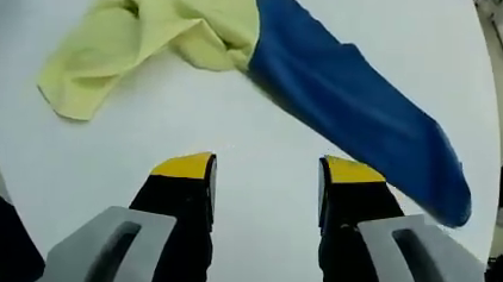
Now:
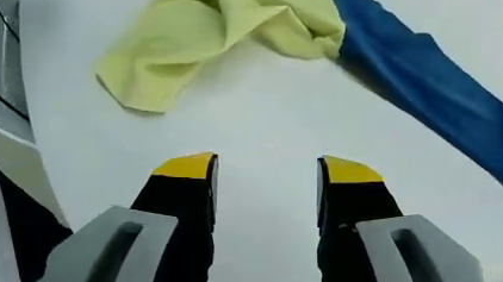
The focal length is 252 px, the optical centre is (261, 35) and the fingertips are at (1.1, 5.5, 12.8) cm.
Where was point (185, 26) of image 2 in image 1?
[112, 38]
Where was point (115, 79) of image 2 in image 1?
[51, 88]
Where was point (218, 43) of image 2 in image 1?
[133, 57]
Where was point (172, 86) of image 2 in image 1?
[94, 97]
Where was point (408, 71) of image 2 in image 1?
[321, 87]
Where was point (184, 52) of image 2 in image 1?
[107, 66]
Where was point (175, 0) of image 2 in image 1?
[110, 9]
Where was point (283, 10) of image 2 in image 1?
[197, 23]
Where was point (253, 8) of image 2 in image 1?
[171, 21]
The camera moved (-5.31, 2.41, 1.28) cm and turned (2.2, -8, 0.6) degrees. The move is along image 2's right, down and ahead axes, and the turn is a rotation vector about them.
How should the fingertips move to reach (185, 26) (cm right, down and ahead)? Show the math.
Same point in image 1: (112, 38)
Lens distortion: too large to triangulate
Depth by eye: about 25.3 cm
Right of the camera: about -7.9 cm
Down from the camera: about -0.9 cm
From the fingertips = (right, down, depth) - fingertips = (-7.9, -0.9, 25.3) - (1.1, 5.5, 12.8) = (-9.0, -6.4, 12.5) cm
Would the fingertips close on that exact spot? no
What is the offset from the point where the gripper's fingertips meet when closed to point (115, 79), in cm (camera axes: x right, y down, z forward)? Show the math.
Same point in image 1: (51, 88)
Lens distortion: too large to triangulate
Depth by eye: about 20.6 cm
Right of the camera: about -13.8 cm
Down from the camera: about 4.1 cm
From the fingertips = (right, down, depth) - fingertips = (-13.8, 4.1, 20.6) - (1.1, 5.5, 12.8) = (-14.9, -1.4, 7.8) cm
Would the fingertips close on that exact spot? no
